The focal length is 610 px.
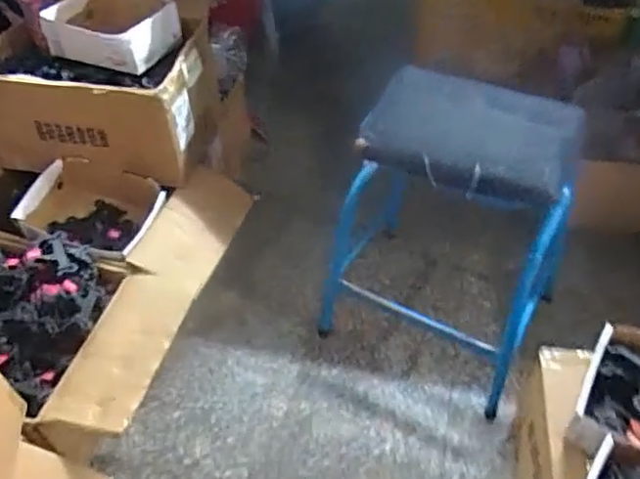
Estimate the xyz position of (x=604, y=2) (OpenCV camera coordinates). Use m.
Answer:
(0.730, -0.609, 1.576)

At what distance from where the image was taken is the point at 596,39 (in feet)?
5.270

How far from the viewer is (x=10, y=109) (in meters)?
1.194

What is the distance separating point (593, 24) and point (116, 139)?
1.221 meters

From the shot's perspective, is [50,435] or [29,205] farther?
[29,205]

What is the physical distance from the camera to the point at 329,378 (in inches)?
48.02

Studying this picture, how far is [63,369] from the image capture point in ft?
3.346

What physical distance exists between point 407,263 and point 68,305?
28.08 inches

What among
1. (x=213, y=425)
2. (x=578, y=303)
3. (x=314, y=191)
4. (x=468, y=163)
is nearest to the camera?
(x=468, y=163)

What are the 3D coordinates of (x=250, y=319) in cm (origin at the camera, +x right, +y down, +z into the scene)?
(-14.8, 16.9, 130.0)

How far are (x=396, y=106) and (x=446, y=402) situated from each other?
582 mm

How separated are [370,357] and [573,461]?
44.5 centimetres

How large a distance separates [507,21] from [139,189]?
3.612 feet

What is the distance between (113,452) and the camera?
44.30 inches

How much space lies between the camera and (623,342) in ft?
3.026

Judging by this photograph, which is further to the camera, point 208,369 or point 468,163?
point 208,369

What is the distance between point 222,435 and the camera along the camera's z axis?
1.147 meters

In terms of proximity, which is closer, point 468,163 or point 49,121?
point 468,163

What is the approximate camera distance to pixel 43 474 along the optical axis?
2.944ft

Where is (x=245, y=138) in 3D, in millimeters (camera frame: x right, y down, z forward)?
(-188, -254, 1543)

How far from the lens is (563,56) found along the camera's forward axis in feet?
5.483

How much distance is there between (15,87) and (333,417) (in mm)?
868

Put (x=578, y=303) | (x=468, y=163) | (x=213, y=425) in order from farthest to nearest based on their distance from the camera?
(x=578, y=303)
(x=213, y=425)
(x=468, y=163)
